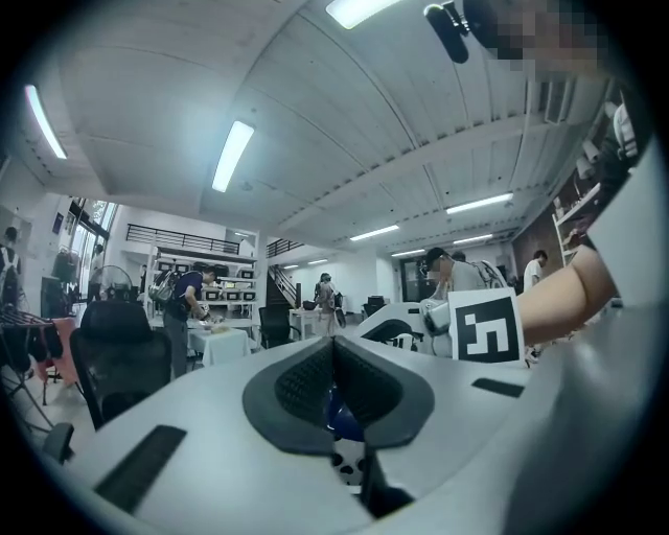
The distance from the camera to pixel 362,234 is 11.6 ft.
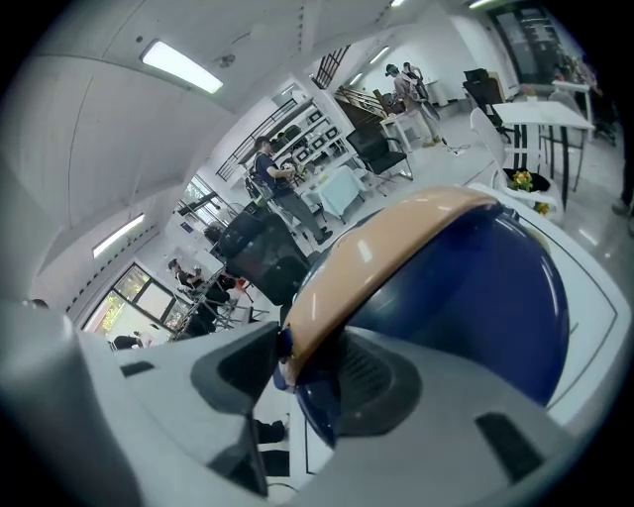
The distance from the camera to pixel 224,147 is 19.5 ft.
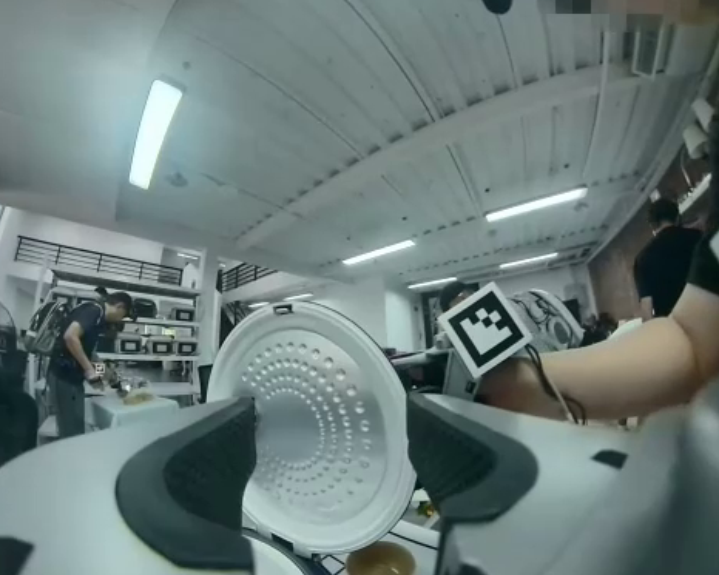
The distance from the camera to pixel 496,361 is 0.6 ft.
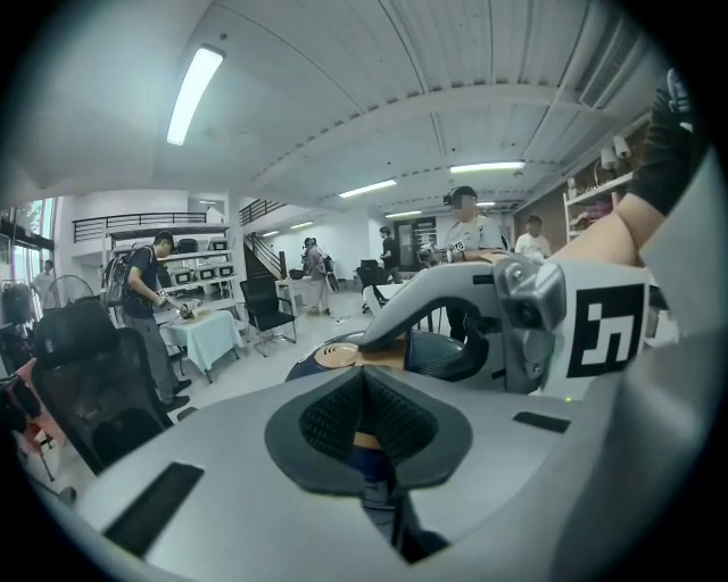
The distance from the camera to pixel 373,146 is 7.3 ft.
